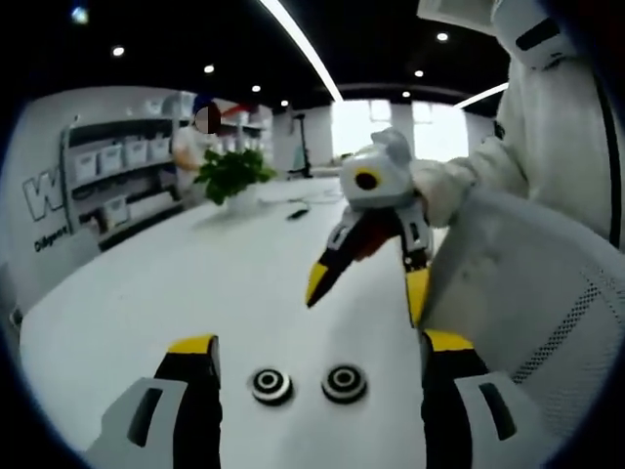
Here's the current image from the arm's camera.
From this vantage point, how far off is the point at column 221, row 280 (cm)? About 37.7 centimetres from the camera.
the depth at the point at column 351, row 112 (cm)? Close to 433.3 centimetres.
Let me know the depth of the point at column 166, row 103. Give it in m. 1.628 metres from the camera.
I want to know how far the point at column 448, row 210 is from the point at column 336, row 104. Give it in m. 5.257 metres
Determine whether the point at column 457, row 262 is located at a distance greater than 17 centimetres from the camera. yep
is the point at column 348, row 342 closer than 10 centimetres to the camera nope
